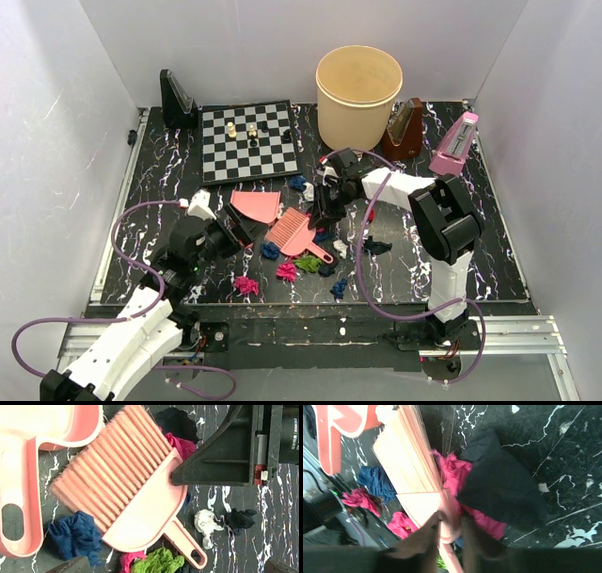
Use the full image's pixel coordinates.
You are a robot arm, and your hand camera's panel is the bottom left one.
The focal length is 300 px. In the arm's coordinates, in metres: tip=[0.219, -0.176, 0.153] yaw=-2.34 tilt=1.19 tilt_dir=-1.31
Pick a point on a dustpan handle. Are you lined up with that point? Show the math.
Dustpan handle: at (14, 519)
Going straight down, the gripper lands at: (39, 556)
Error right in the image ≈ -0.036 m
Error up in the image ≈ 0.025 m
Image right, in the arm's axes = (cos(yaw), sin(yaw)) = (cos(-2.34), sin(-2.34)) = (-0.696, -0.718)
Image up, in the arm's axes = (-sin(yaw), cos(yaw)) = (0.718, -0.696)
Move = error right × image right + error up × image up = -0.036 × (-0.696, -0.718) + 0.025 × (0.718, -0.696) = (0.043, 0.008) m
Target = tip + move = (0.219, -0.176) + (0.043, 0.008) = (0.262, -0.168) m
Length of the move = √(0.043² + 0.008²) = 0.044 m
Lined up (within 0.02 m)? 0.044 ≥ 0.02, so no
